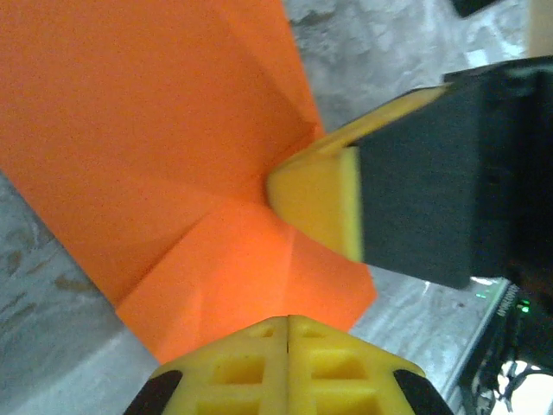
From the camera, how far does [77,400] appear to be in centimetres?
9.3

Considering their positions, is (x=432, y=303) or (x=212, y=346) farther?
(x=432, y=303)

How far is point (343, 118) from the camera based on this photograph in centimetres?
14.8

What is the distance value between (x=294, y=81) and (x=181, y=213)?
65 mm

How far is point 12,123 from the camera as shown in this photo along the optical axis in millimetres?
77

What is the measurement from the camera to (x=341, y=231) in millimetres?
100

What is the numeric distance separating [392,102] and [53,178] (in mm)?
111

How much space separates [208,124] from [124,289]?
5.6cm

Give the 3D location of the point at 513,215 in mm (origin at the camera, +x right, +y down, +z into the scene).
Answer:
(67, 2, 97)

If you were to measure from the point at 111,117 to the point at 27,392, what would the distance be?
0.243 feet

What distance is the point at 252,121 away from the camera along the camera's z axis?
11.9cm

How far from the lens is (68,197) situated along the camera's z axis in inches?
3.39

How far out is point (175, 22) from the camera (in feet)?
0.32

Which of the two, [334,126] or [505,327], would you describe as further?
[505,327]

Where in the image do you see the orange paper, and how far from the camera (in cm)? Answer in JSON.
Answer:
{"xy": [156, 130], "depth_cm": 9.8}

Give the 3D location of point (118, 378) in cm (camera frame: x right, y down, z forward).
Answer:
(-4.8, 5.1, 10.0)

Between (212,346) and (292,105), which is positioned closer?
(212,346)

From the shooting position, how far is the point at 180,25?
98 millimetres
